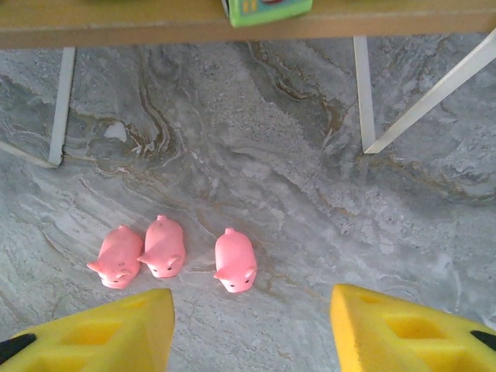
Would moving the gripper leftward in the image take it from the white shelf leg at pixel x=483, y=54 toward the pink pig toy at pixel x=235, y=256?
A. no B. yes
B.
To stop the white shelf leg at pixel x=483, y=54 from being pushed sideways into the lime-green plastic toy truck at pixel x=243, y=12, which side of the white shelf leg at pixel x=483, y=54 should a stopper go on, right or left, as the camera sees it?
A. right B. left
B.
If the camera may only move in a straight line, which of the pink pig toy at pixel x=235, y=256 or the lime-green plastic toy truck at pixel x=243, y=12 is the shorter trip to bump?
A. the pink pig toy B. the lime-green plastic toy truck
B.
